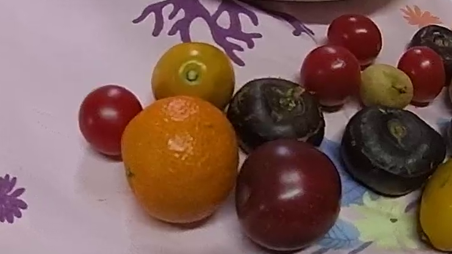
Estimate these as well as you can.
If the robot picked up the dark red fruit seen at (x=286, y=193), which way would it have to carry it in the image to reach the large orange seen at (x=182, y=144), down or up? Up.
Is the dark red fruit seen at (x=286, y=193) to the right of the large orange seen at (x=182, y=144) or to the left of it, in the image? Right.
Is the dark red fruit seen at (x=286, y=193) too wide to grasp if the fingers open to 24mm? Yes.
